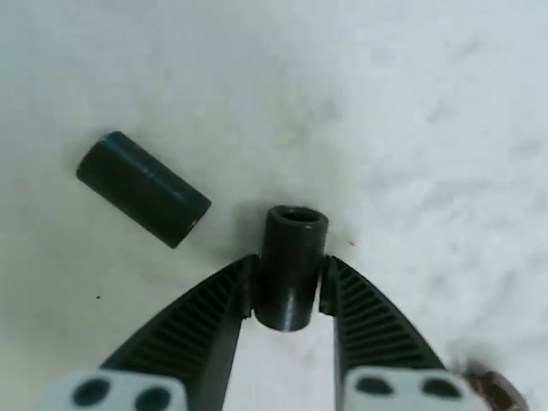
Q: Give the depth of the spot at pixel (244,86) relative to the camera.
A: I'd estimate 111 mm.
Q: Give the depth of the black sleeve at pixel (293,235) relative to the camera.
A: I'd estimate 117 mm.
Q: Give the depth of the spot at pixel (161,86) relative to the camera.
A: I'd estimate 112 mm.
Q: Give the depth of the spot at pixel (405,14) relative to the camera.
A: I'd estimate 105 mm.
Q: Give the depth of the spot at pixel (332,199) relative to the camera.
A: I'd estimate 121 mm.
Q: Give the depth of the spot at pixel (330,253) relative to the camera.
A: I'd estimate 128 mm.
